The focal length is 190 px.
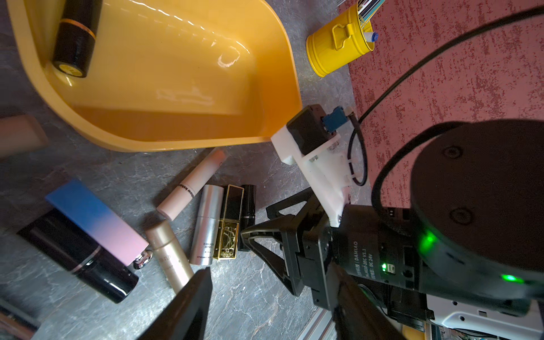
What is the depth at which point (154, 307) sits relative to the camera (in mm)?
170

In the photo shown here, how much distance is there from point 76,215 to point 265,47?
10.83 inches

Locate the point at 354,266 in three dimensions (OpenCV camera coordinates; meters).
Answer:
(0.066, 0.072, 0.150)

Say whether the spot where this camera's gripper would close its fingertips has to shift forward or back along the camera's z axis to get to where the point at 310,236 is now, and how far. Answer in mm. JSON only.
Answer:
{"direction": "forward", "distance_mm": 45}

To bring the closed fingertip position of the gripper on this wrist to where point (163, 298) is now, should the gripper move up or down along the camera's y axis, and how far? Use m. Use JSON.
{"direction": "down", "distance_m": 0.062}

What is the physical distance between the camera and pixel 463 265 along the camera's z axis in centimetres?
7.3

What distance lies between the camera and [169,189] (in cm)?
19.2

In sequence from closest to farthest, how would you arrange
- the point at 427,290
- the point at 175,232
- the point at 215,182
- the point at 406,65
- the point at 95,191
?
the point at 427,290 < the point at 95,191 < the point at 175,232 < the point at 215,182 < the point at 406,65

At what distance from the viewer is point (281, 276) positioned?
180mm

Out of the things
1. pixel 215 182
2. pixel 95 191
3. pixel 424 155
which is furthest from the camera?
pixel 215 182

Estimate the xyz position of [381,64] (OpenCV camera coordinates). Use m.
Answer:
(0.363, -0.316, 0.619)

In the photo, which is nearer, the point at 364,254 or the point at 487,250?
the point at 487,250

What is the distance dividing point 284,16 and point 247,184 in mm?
342

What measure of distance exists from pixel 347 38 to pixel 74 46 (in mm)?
403

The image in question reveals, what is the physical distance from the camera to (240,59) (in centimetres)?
28.1

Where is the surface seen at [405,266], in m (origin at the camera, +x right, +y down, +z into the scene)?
(0.093, 0.063, 0.131)

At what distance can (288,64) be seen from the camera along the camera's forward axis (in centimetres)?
26.8

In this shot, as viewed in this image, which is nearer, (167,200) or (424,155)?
(424,155)

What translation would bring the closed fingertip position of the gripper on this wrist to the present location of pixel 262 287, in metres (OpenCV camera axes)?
(-0.011, 0.101, 0.165)

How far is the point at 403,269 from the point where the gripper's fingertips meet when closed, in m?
0.100

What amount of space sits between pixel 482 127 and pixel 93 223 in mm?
231

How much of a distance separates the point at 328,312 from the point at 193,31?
476 millimetres

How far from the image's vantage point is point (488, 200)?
0.232ft

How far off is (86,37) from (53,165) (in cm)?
9.3

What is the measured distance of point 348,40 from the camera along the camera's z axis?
14.78 inches

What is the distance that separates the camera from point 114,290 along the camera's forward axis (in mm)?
139

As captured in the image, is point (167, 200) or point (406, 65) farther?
point (406, 65)
